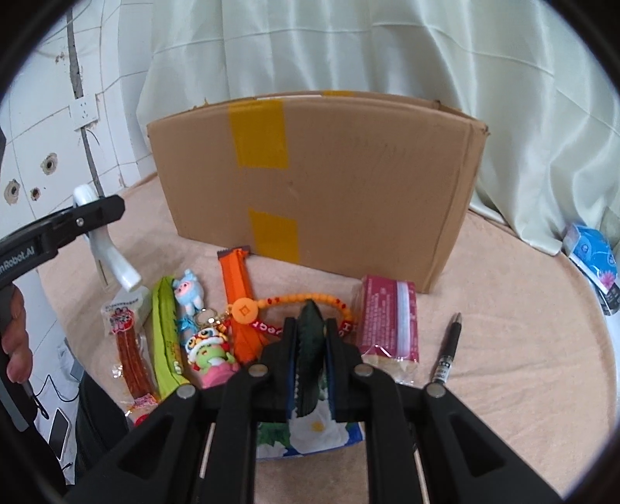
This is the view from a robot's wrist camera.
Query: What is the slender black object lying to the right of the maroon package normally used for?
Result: Writing or marking
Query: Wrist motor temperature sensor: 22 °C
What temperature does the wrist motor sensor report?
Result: The wrist motor sensor reports a temperature of 22 °C.
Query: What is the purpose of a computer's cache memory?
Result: Cache memory stores frequently used data so that the processor can access it quickly.
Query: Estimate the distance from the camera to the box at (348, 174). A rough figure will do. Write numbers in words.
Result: One hundred sixty-two millimetres
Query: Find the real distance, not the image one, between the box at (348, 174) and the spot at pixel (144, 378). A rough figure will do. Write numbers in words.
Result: Two hundred twenty-three millimetres
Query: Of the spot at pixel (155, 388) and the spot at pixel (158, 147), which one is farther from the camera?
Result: The spot at pixel (158, 147)
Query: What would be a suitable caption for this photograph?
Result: Gripper over assorted small items
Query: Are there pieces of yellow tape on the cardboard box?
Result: Yes, there are pieces of yellow tape on the cardboard box.
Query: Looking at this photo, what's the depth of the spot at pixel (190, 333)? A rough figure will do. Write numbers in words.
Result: One hundred eighty-five millimetres
